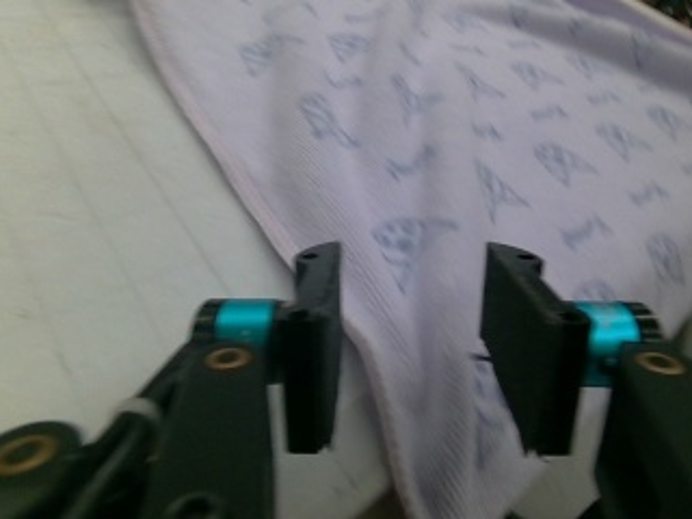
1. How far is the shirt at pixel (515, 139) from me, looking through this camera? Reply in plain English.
Seen from the camera, the shirt at pixel (515, 139) lies at a depth of 0.206 m.
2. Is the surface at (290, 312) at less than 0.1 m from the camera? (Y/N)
Y
